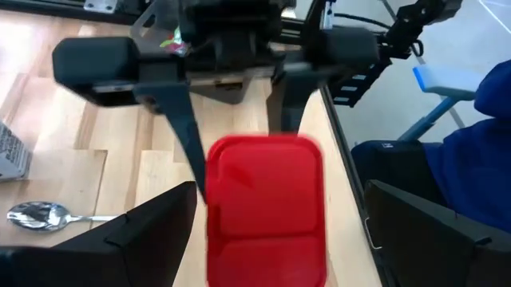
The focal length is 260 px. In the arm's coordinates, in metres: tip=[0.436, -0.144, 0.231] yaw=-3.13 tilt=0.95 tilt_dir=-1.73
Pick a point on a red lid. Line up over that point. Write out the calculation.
Red lid: pixel (266, 191)
Spot straight below the gripper: (281, 190)
Error right in the picture ≈ -0.010 m
Error up in the picture ≈ -0.006 m
Picture right, in the arm's axes = (cos(yaw), sin(yaw)) = (cos(-3.13), sin(-3.13)) = (-1.000, -0.012)
Picture up, in the arm's axes = (-sin(yaw), cos(yaw)) = (0.012, -1.000)
Move = error right * picture right + error up * picture up = -0.010 * (-1.000, -0.012) + (-0.006) * (0.012, -1.000) = (0.010, 0.006) m
New position = tip + move = (0.436, -0.144) + (0.010, 0.006) = (0.446, -0.138) m
Distance to move = sqrt(0.010^2 + 0.006^2) = 0.012 m
Already lined up (within 0.02 m)? 0.012 < 0.02, so yes
